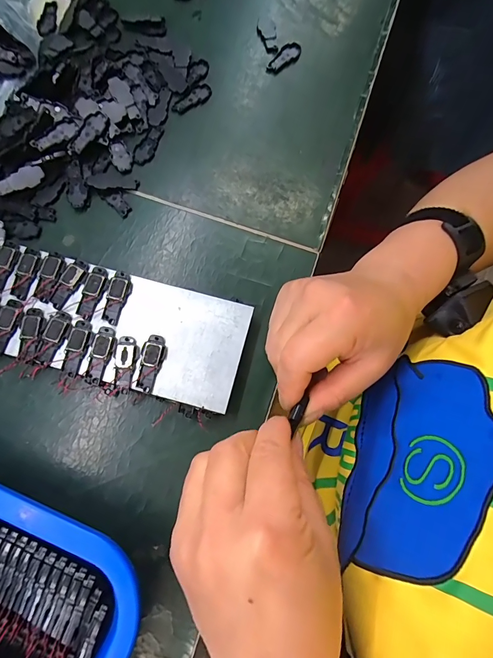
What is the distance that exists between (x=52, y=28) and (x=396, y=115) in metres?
0.571

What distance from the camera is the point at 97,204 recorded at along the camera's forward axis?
0.954 ft

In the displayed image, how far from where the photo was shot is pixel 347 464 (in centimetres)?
24.7

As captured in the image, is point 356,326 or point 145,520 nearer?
point 356,326

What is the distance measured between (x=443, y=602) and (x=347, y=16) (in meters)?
0.466

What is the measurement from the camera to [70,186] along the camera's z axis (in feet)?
0.949

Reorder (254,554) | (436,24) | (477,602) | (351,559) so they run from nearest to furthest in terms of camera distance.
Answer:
(254,554)
(477,602)
(351,559)
(436,24)

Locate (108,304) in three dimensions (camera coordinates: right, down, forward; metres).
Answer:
(-0.100, -0.018, 0.253)

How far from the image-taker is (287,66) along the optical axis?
0.328 m

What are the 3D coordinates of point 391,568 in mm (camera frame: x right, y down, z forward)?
(75, 124, 181)

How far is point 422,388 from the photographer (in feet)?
0.730

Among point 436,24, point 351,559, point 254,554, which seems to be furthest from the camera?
point 436,24

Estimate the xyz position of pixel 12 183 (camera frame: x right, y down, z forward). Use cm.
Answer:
(-18.7, -11.6, 28.0)

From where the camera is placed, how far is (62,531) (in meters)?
0.196

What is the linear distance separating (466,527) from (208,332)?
185mm

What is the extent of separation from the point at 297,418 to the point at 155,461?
11.2 cm

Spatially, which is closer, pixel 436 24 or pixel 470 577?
pixel 470 577

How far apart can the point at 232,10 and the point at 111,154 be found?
0.651 feet

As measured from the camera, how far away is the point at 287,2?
0.351 meters

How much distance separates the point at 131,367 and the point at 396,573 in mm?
195

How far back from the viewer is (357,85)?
32.4cm

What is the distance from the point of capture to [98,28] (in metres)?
0.325

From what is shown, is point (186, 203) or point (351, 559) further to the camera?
point (186, 203)
